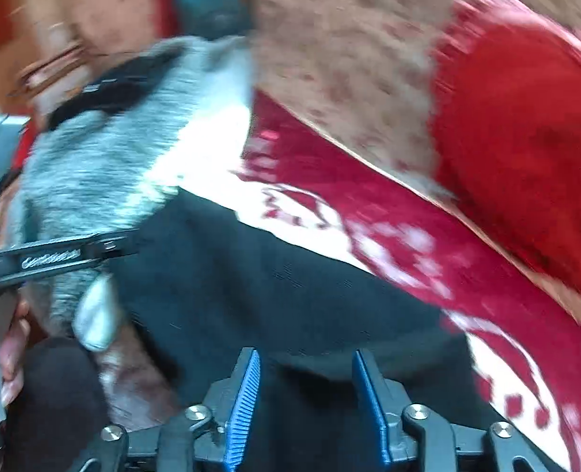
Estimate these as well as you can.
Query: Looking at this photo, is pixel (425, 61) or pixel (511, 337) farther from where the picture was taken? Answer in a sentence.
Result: Measured from the camera, the farther of pixel (425, 61) and pixel (511, 337) is pixel (425, 61).
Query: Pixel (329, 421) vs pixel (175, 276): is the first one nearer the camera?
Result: Yes.
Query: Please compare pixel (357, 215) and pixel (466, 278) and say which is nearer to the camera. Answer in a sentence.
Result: Of pixel (466, 278) and pixel (357, 215), the one nearer the lens is pixel (466, 278).
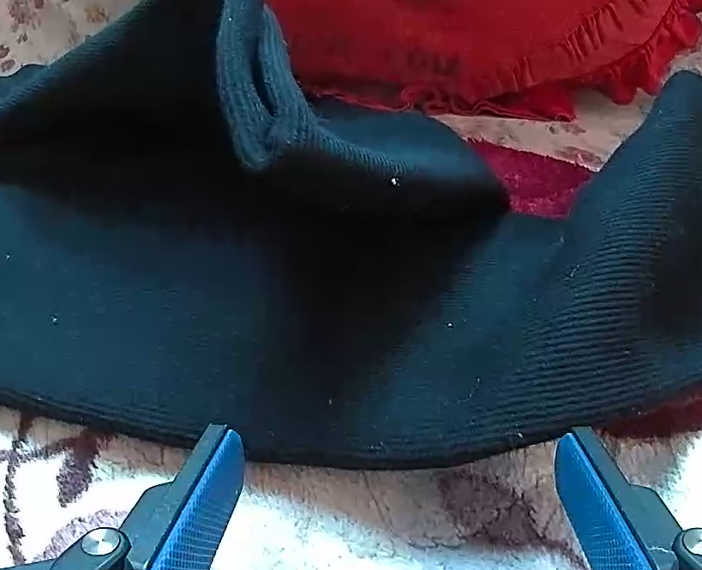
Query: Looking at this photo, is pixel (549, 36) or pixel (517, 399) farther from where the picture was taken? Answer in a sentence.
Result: Measured from the camera, the farther of pixel (549, 36) and pixel (517, 399) is pixel (549, 36).
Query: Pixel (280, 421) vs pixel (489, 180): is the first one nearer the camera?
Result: Yes.
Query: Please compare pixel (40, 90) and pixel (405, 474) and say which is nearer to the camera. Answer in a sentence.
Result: Of pixel (405, 474) and pixel (40, 90), the one nearer the lens is pixel (405, 474).
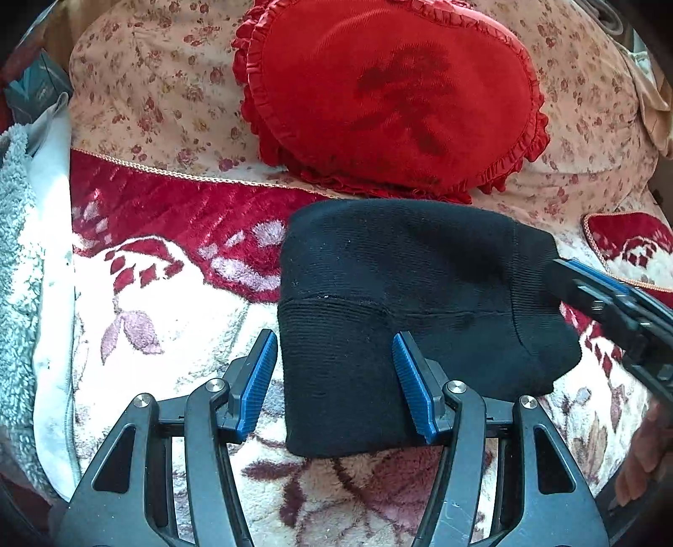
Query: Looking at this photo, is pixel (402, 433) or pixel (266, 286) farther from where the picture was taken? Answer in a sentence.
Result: Measured from the camera, the farther of pixel (402, 433) and pixel (266, 286) is pixel (266, 286).
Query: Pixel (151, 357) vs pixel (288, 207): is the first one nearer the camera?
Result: Yes.
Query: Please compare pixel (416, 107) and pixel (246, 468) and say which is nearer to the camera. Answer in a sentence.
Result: Of pixel (246, 468) and pixel (416, 107), the one nearer the lens is pixel (246, 468).
